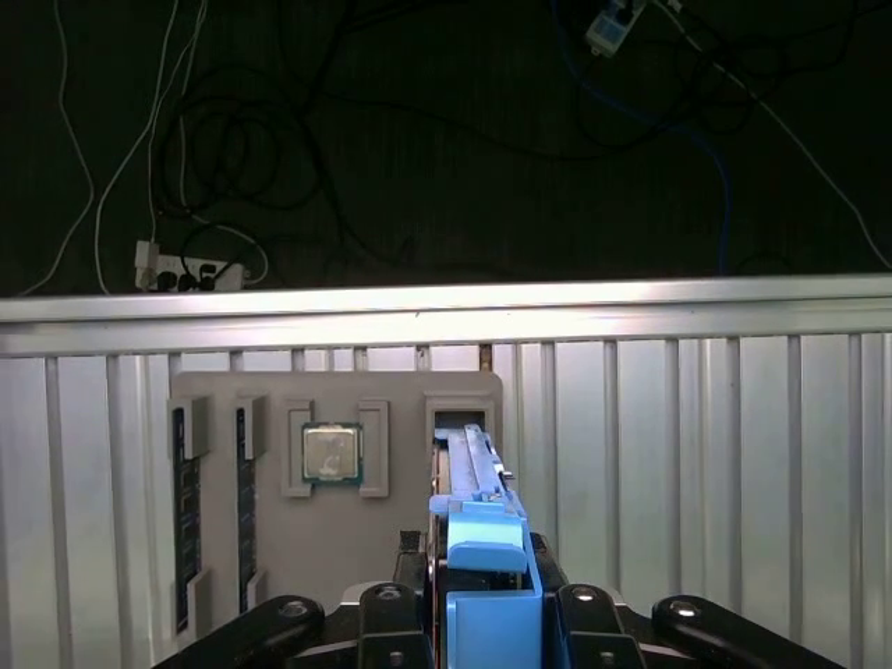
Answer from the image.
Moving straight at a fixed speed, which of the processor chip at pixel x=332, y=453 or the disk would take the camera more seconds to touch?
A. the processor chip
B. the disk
A

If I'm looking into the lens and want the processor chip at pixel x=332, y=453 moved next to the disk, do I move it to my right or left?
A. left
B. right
A

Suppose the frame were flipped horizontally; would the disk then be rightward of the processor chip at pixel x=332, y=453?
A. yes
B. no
B

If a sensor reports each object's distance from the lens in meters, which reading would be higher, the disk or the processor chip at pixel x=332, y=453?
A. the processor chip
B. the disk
A

